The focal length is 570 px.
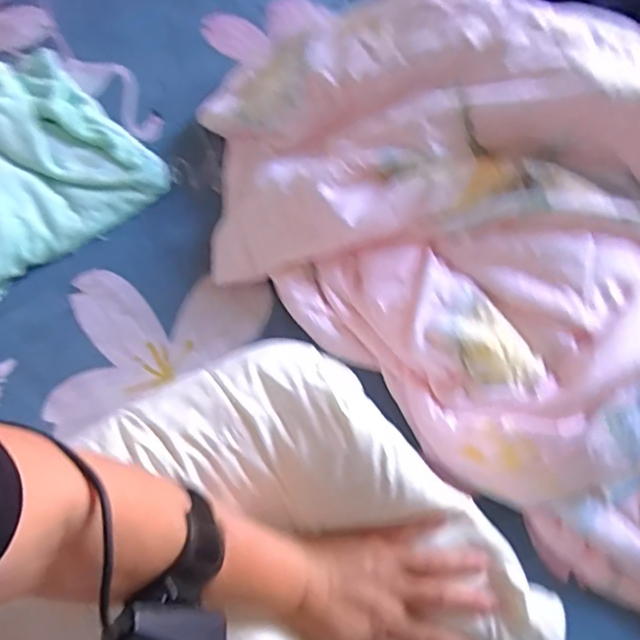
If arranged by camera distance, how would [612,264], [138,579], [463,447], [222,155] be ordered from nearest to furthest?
[138,579], [463,447], [612,264], [222,155]

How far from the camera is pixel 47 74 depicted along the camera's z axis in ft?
2.499

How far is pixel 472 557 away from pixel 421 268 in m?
0.293

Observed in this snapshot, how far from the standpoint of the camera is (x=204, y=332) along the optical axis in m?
0.652

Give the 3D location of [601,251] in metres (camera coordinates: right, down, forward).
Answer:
(0.274, -0.064, 0.593)

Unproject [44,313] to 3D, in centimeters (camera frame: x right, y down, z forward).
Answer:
(-32.5, -0.8, 64.7)

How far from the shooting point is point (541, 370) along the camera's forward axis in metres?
0.562

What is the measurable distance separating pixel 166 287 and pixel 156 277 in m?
0.018

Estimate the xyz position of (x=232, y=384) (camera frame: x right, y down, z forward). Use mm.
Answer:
(-73, 55, 462)

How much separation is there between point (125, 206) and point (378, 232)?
0.317 m

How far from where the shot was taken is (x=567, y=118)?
0.611 m

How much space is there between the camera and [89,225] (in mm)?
690

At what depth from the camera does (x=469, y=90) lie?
24.26 inches

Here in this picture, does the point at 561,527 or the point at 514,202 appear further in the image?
the point at 514,202

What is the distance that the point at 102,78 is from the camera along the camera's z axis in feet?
2.689

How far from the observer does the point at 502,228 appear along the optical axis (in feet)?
2.043

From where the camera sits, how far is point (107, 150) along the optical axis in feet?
2.296

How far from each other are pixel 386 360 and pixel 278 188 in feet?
0.759

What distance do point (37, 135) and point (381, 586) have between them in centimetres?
64.1

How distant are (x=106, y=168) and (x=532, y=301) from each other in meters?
0.515

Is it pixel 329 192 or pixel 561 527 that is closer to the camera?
pixel 561 527

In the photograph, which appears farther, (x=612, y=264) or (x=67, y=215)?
(x=67, y=215)

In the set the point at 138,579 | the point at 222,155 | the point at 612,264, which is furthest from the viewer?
the point at 222,155
